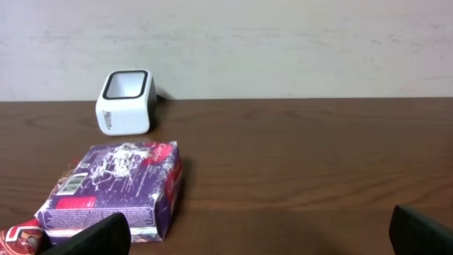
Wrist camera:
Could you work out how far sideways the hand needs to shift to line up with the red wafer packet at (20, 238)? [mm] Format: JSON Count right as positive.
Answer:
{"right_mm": -222}
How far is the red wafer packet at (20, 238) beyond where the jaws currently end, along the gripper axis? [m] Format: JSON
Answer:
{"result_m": 0.109}
